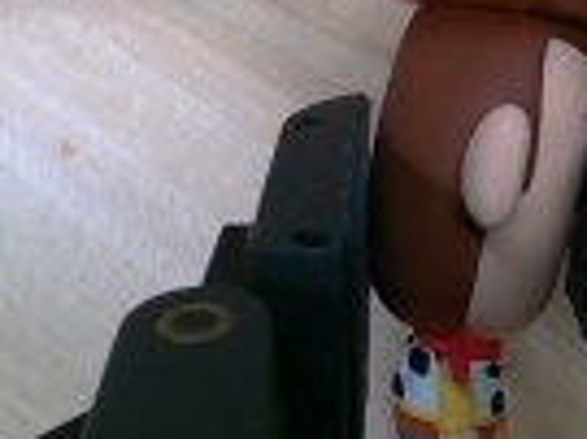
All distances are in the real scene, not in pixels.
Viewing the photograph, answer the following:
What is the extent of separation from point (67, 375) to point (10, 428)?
0.037 ft

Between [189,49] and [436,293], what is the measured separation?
0.059m

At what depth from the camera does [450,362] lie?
0.093 m

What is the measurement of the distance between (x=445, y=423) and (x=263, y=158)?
51mm

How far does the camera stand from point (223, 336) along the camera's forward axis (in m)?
0.072

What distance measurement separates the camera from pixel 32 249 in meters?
0.139

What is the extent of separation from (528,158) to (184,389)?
0.039m

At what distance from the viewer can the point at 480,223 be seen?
0.087 m

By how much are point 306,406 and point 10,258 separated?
73mm

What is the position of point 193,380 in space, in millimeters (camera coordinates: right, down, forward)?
(-7, 11, 67)

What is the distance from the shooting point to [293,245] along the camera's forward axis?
0.250 feet

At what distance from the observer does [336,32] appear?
12.7 cm

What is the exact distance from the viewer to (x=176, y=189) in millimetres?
134

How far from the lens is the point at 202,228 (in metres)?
0.133

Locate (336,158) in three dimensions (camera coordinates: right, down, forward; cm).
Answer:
(0.4, -0.6, 9.0)

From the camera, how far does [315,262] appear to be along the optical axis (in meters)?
0.076

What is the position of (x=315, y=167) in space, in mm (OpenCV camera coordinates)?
(2, -5, 88)
